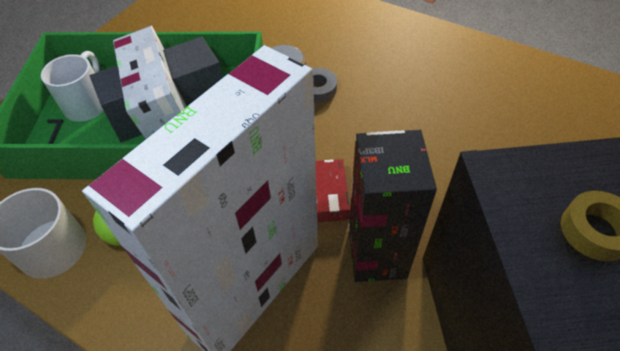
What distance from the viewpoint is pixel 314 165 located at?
495mm

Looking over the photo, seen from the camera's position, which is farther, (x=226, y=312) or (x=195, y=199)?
(x=226, y=312)

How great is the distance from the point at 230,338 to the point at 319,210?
20.2 centimetres

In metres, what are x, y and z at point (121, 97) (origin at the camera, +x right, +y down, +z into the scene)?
(-0.279, -0.115, 0.699)

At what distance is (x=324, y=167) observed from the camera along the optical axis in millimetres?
689

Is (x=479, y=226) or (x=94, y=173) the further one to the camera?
(x=94, y=173)

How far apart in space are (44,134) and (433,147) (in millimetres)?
629

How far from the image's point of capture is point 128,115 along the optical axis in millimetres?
729

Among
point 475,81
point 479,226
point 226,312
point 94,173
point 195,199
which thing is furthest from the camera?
point 475,81

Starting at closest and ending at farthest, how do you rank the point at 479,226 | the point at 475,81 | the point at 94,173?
the point at 479,226 → the point at 94,173 → the point at 475,81

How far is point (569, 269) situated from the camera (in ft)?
1.233

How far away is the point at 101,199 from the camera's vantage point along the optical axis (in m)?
0.319

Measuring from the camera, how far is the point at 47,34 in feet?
2.685

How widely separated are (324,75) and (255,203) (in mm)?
444

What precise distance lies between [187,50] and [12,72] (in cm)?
146.5

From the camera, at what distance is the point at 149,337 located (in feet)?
1.886

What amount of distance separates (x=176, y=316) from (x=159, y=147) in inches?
8.99

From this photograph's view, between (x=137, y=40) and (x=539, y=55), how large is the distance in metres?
0.698

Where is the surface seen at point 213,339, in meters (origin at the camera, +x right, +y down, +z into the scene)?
(-0.103, 0.174, 0.502)

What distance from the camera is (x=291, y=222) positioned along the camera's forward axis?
1.710 feet

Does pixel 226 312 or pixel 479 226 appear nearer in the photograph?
pixel 479 226

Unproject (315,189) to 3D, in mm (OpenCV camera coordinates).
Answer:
(6, 15, 531)

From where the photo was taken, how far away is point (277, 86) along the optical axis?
1.249ft
